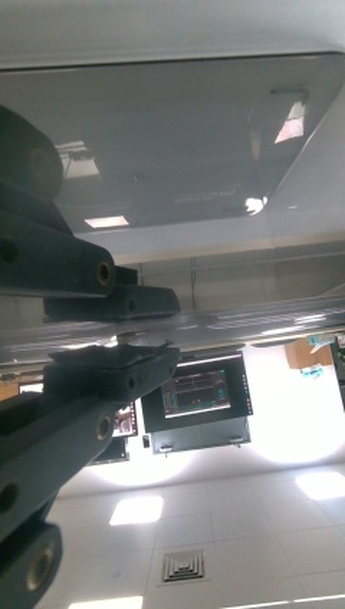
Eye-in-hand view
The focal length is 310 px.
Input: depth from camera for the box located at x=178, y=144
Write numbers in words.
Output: Nineteen centimetres
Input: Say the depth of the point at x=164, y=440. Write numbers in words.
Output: Three hundred eighty-one centimetres
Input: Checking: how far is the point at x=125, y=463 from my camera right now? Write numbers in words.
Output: Three hundred eighty-two centimetres
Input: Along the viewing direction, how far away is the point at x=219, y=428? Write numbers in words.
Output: Three hundred seventy-eight centimetres
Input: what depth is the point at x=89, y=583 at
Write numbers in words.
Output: Two hundred forty-nine centimetres
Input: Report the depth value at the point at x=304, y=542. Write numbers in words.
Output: Two hundred sixty-one centimetres
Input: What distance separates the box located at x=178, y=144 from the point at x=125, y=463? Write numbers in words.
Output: Four hundred twenty-one centimetres
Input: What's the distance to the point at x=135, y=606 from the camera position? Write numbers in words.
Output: Two hundred twenty-four centimetres
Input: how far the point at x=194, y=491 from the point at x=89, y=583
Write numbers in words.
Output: One hundred forty-four centimetres
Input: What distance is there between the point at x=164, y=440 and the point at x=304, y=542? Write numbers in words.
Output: One hundred seventy-four centimetres
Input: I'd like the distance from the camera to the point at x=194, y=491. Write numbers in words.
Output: Three hundred sixty centimetres
